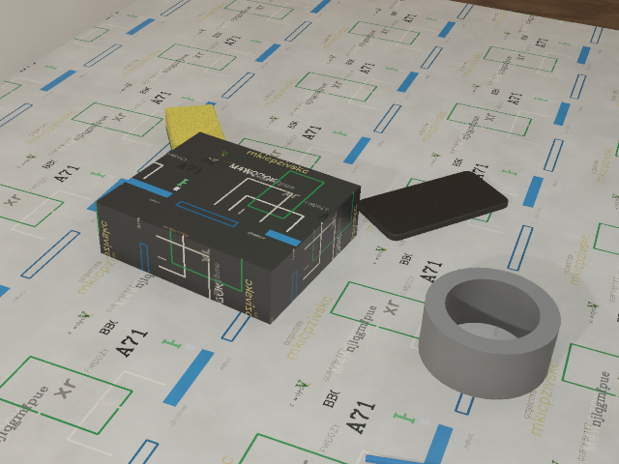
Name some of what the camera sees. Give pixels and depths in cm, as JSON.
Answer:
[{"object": "box", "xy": [229, 223], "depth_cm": 77.9}]

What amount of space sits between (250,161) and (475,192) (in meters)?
0.241

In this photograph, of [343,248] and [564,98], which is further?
[564,98]

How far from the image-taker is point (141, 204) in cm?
79.8

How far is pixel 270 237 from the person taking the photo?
0.765 metres

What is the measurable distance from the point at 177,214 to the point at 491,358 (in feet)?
0.984

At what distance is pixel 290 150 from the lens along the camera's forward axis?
1006 mm

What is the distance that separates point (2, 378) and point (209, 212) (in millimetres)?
223

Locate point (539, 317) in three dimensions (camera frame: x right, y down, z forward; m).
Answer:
(0.184, 0.069, 0.715)

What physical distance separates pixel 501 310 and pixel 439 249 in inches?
4.67

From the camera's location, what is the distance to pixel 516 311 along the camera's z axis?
2.459ft

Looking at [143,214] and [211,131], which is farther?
[211,131]

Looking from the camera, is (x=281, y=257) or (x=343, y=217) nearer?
(x=281, y=257)

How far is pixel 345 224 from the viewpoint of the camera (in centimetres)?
83.8

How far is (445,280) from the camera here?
0.742m

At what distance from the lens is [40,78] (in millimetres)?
1128

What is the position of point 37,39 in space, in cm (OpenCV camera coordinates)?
(-35.5, -25.1, 116.1)

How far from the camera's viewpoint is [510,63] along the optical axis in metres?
1.230
